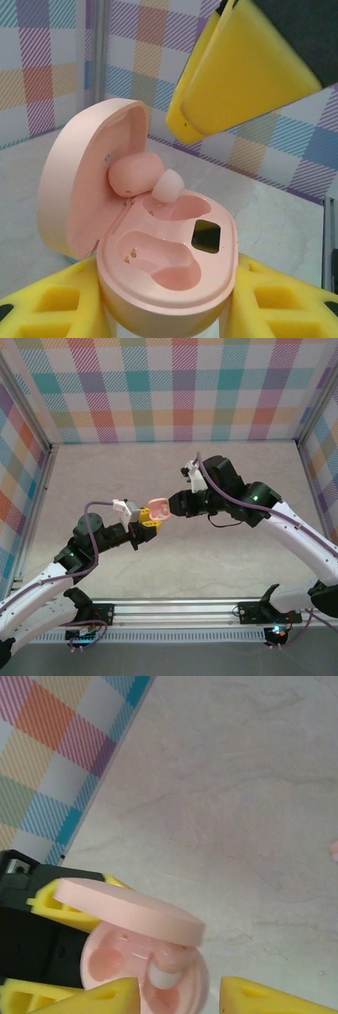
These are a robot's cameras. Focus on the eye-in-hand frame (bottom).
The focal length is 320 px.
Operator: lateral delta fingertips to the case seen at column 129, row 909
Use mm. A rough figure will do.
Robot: Left 14mm.
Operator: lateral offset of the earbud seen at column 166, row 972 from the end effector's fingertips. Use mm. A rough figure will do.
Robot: Left 4mm.
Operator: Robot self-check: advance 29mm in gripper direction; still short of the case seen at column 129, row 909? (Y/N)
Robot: N.
